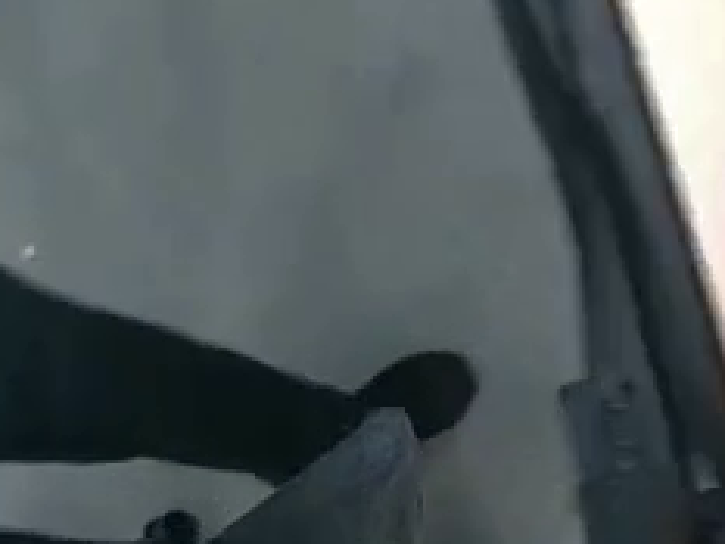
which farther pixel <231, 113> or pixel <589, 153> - pixel <231, 113>
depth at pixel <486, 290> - 3.9 ft
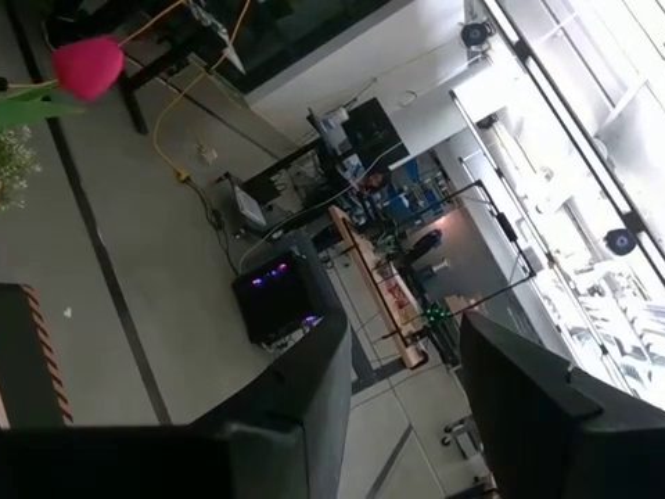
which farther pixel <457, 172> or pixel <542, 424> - pixel <457, 172>
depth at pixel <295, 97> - 17.5 ft
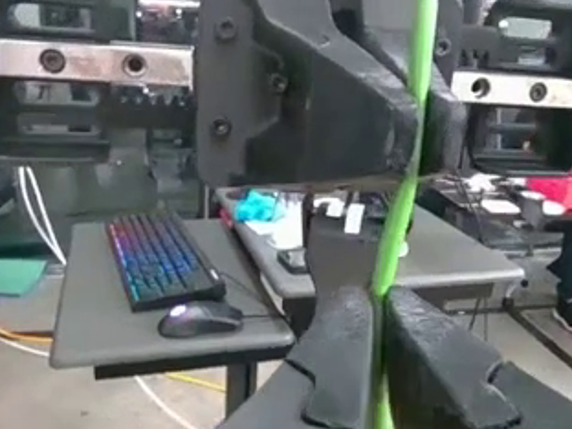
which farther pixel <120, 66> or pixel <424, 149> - pixel <120, 66>
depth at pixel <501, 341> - 9.1 ft
